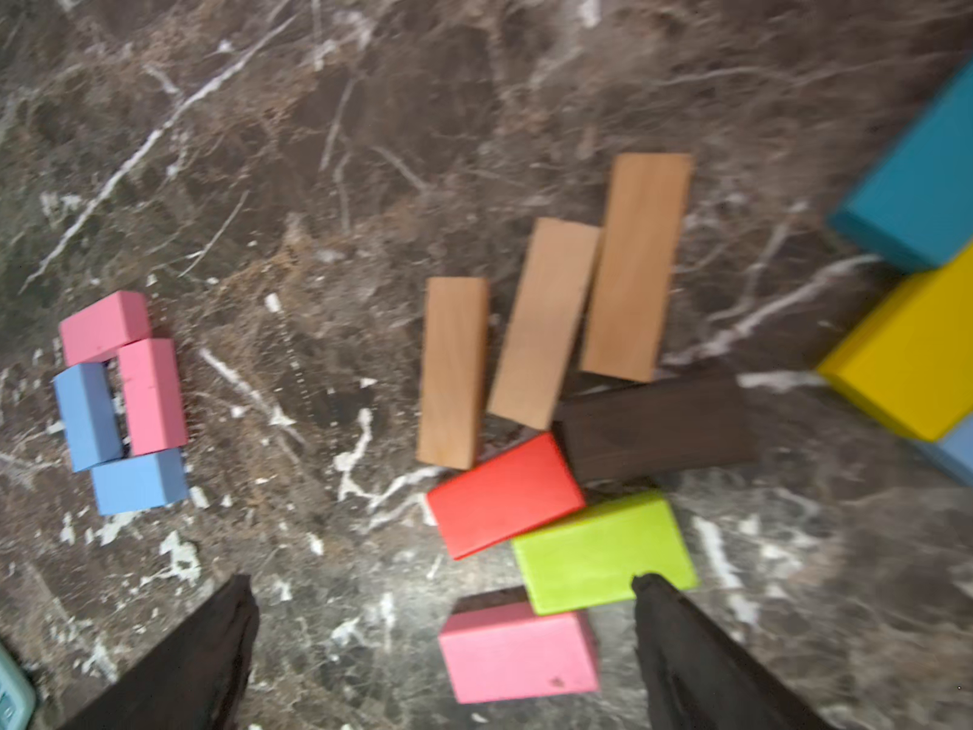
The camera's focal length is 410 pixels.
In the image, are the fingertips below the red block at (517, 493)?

Yes.

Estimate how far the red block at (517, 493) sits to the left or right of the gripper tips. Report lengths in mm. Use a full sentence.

Lining my fingers up with the red block at (517, 493) takes a sideways move of 29 millimetres right.

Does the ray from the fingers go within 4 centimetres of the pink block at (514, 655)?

no

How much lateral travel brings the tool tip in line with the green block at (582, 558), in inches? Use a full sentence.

The TCP must translate sideways to align with the green block at (582, 558), by 2.1 inches right.

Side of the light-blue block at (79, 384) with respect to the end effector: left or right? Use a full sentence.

Relative to the end effector, the light-blue block at (79, 384) falls on the left.

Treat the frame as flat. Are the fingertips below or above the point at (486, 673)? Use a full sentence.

In the frame, the fingertips are above the point at (486, 673).

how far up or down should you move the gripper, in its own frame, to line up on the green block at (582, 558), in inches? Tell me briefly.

Go 1.7 inches down.

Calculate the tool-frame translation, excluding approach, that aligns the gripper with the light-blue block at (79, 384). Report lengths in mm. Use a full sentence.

It's 229 millimetres left and 36 millimetres down in the gripper's frame.

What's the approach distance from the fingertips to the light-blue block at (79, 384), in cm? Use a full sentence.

The light-blue block at (79, 384) lies ahead of the gripper tips, along the gripper axis, by 16.0 centimetres.

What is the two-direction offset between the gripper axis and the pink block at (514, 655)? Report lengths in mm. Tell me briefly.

Move 29 millimetres right and 88 millimetres down.

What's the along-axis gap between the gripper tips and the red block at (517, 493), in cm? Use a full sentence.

Ignoring sideways offset, the red block at (517, 493) is ahead of the fingertips along the approach axis by 6.4 centimetres.

